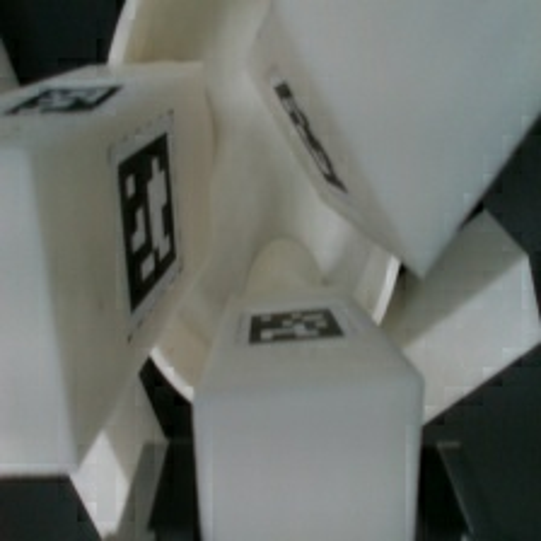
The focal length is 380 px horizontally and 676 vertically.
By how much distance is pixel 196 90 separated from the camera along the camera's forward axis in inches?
4.56

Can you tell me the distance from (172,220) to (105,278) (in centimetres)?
2.7

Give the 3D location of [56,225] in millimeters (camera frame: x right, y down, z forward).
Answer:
(-38, -4, 67)

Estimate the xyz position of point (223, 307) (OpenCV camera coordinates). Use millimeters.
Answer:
(-20, 9, 153)

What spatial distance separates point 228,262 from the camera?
152mm

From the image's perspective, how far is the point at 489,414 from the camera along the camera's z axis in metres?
0.174

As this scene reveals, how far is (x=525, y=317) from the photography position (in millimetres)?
129

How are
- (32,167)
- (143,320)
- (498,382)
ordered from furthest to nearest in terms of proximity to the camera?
(498,382) > (143,320) > (32,167)

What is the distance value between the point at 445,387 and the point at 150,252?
0.104 metres

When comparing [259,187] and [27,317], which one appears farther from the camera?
[259,187]

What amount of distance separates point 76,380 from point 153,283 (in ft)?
0.086

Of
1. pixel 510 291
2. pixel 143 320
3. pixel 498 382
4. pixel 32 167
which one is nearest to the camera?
pixel 32 167

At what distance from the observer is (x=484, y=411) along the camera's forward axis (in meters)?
0.173

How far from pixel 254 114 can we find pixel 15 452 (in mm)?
94

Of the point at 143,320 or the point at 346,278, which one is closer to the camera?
the point at 143,320

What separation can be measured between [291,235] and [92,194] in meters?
0.084

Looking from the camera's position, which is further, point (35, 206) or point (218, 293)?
point (218, 293)

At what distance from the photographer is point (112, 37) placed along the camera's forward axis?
14.5cm

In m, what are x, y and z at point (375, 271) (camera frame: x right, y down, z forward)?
(0.036, 0.001, 0.136)

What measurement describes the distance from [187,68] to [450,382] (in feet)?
0.350

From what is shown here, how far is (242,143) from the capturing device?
14.2cm

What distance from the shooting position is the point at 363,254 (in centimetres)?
14.4

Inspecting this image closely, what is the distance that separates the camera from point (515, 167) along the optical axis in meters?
0.150
